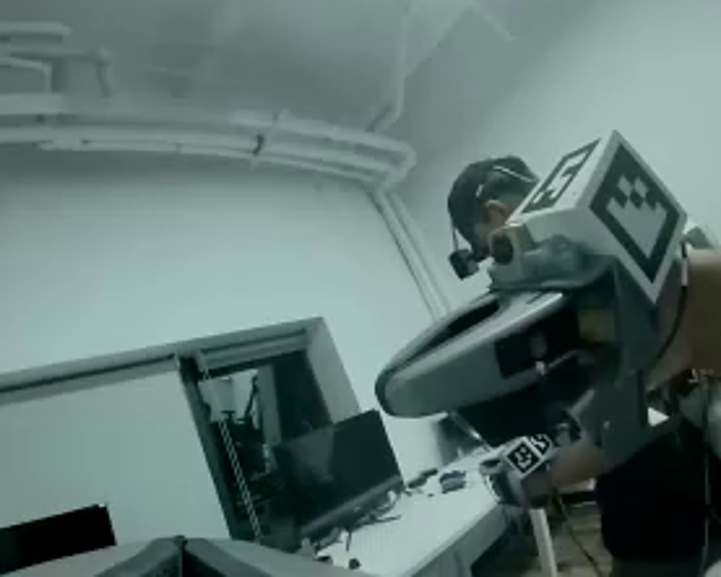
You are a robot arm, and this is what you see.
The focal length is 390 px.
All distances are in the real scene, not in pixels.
Distance between the spot at pixel (170, 53) and the spot at pixel (1, 409) please
Say it as you would aloud. two hundred twenty-nine centimetres
Need to know the nearer one: the spot at pixel (472, 94) or the spot at pixel (261, 152). the spot at pixel (261, 152)
Less than 70 centimetres from the camera: is that where the spot at pixel (1, 409) is? Return a boolean. false
How far from the camera would you say the spot at pixel (256, 245) is? Say it as you would aloud. two hundred twenty-three centimetres
Which has the larger distance to the camera, the spot at pixel (81, 133) or the spot at pixel (170, 53)? the spot at pixel (170, 53)
What's the as-the-crow-flies distance from the spot at pixel (282, 414) to the spot at pixel (256, 245)? Say it as you would aloud. ninety-seven centimetres
What's the range from the camera to the spot at pixel (282, 414)? Say it as you would aloud. two hundred seven centimetres
